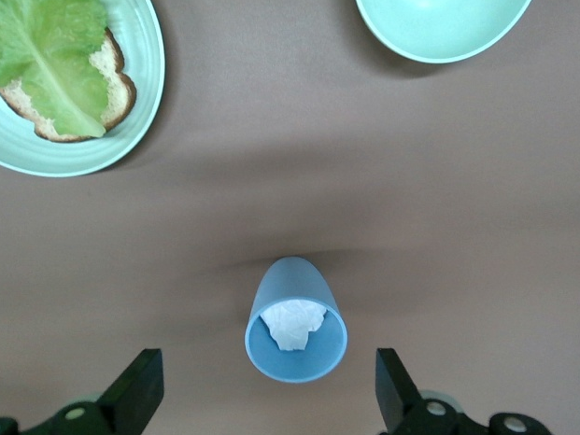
1. Say the depth of the spot at x=176, y=208. [inches] No need to be exact.
14
2. camera to the spot at x=481, y=88 distance pls
[inches] No need to be exact.
13
3. Quick check: how far is the spot at x=499, y=48 from the spot at x=266, y=146 in inches? No need to be exact.
9
4. From the camera, how far is the spot at x=58, y=129 in inches? No need to be exact.
11
